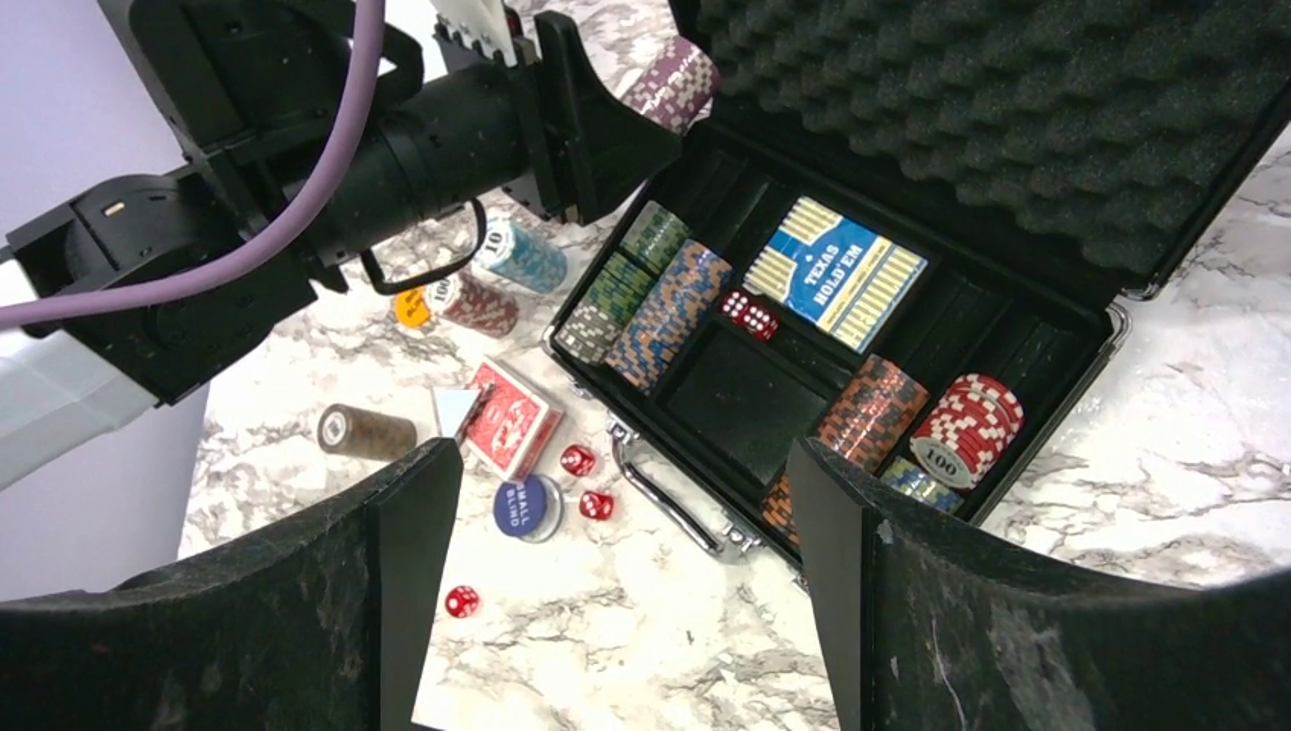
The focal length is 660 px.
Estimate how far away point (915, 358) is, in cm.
38.0
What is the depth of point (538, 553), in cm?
48.5
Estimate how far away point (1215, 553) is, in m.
0.31
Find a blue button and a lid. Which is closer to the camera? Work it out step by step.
Blue button: at (522, 495), depth ≈ 48.7 cm
Lid: at (1055, 125), depth ≈ 28.1 cm
Compare the depths: 28.1 < 48.7
Closer: lid
